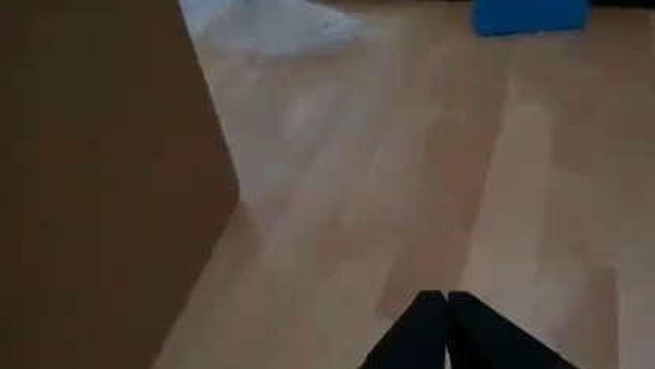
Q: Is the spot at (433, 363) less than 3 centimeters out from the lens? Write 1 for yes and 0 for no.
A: 0
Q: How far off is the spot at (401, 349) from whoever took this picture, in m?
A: 0.074 meters
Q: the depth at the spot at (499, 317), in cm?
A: 8.7 centimeters
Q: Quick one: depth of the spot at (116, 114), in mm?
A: 244 millimeters
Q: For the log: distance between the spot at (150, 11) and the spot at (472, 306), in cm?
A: 23.3 centimeters
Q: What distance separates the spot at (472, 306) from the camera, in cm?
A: 9.2 centimeters
